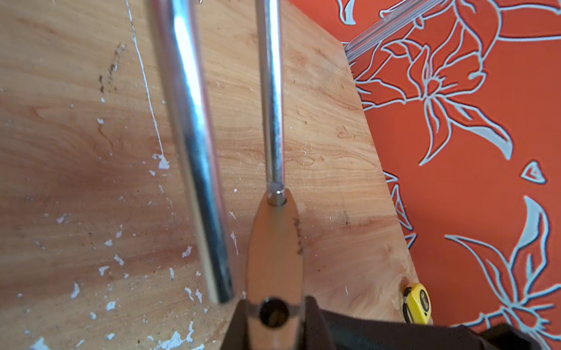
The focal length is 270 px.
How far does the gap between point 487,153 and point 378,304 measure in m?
0.402

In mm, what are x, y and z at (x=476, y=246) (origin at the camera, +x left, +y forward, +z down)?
(-421, 609, 142)

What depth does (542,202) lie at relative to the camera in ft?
1.774

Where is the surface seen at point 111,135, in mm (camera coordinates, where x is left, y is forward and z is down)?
(138, 217, -31)

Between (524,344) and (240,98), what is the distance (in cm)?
31.9

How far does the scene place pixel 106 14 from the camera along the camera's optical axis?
0.796ft

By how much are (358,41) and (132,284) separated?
30.84 inches

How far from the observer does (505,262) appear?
0.577 m

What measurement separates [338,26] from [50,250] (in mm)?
734

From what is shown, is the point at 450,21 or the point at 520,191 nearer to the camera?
the point at 520,191

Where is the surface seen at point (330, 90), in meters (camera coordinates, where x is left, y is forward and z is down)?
(-0.107, 0.574, -0.169)

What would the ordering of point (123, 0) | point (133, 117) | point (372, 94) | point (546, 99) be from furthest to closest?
point (372, 94) > point (546, 99) > point (123, 0) > point (133, 117)

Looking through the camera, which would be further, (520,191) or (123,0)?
(520,191)

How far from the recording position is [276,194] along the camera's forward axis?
97mm

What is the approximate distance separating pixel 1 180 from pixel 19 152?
19mm

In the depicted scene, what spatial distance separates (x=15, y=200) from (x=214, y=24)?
288 millimetres

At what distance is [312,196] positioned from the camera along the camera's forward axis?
0.405 m

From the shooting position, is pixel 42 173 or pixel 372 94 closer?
pixel 42 173

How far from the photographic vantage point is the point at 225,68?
0.346 meters

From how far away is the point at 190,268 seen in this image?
0.236 m

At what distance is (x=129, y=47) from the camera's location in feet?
0.820

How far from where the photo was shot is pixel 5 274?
154 millimetres

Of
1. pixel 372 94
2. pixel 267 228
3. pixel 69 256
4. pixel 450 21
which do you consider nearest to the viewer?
pixel 267 228
